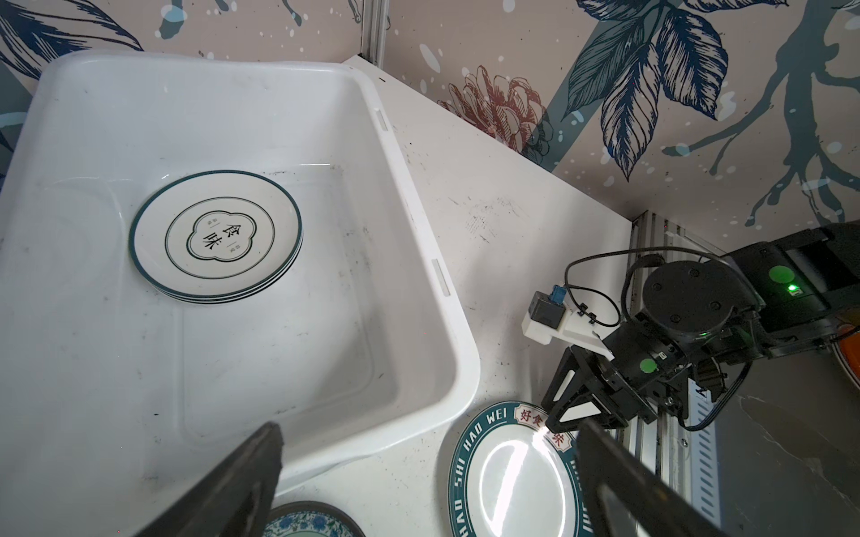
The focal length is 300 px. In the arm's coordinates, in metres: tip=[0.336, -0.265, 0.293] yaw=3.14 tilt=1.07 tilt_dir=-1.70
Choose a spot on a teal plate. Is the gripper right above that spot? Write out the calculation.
Teal plate: at (303, 519)
Spot straight below the gripper: (368, 468)
Gap right in the picture ≈ -0.057 m
Gap up in the picture ≈ -0.037 m
Picture right, in the arm's axes = (cos(yaw), sin(yaw)) = (cos(3.14), sin(3.14)) = (-1.000, 0.002)
Picture up, in the arm's axes = (-sin(yaw), cos(yaw)) = (-0.002, -1.000)
Move = gap right × picture right + gap up × picture up = -0.057 × (-1.000, 0.002) + (-0.037) × (-0.002, -1.000) = (0.057, 0.037) m
Target = tip + move = (0.336, -0.265) + (0.057, 0.037) = (0.393, -0.228) m
Distance to move = √(0.057² + 0.037²) = 0.068 m
Lined up (within 0.02 m)? 0.068 ≥ 0.02, so no
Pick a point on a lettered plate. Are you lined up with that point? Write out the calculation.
Lettered plate: at (515, 493)
Spot straight below the gripper: (368, 468)
Gap right in the picture ≈ 0.166 m
Gap up in the picture ≈ -0.024 m
Picture right, in the arm's axes = (cos(yaw), sin(yaw)) = (cos(3.14), sin(3.14)) = (-1.000, 0.002)
Picture up, in the arm's axes = (-sin(yaw), cos(yaw)) = (-0.002, -1.000)
Move = gap right × picture right + gap up × picture up = 0.166 × (-1.000, 0.002) + (-0.024) × (-0.002, -1.000) = (-0.166, 0.024) m
Target = tip + move = (0.336, -0.265) + (-0.166, 0.024) = (0.170, -0.241) m
Distance to move = √((-0.166)² + 0.024²) = 0.168 m
Lined up (within 0.02 m)? 0.168 ≥ 0.02, so no
